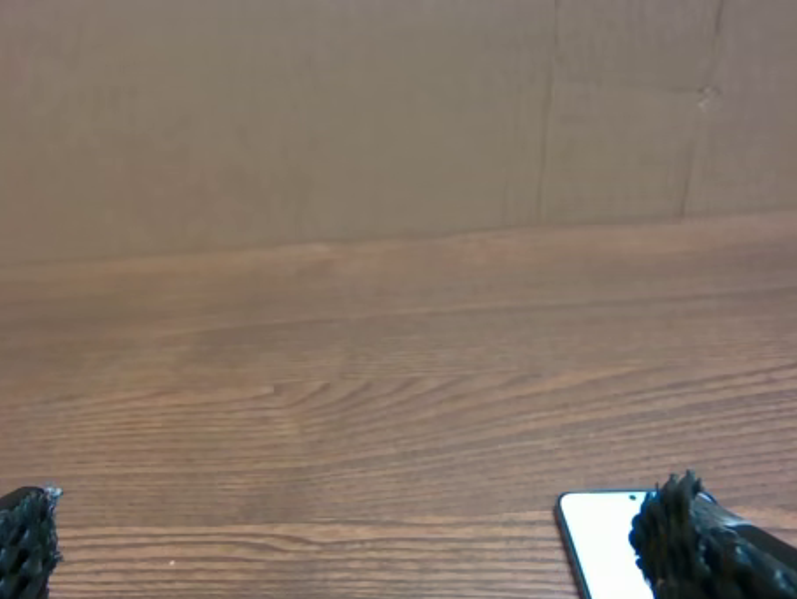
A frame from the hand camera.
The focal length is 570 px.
Lateral offset, tool tip to the phone near (597, 515)? Tell me briefly. About 5.3 inches to the right.
Still short of the phone near (597, 515) after the jaws advance 8 inches straight ahead? no
